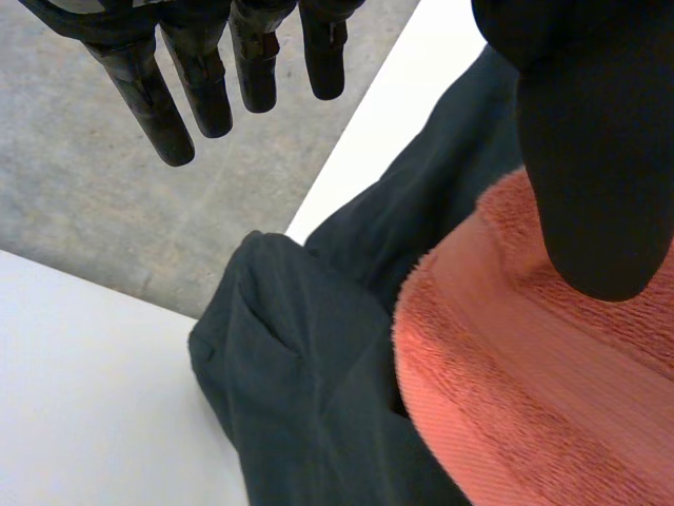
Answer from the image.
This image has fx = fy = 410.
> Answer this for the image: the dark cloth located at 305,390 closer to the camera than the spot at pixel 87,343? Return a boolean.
True
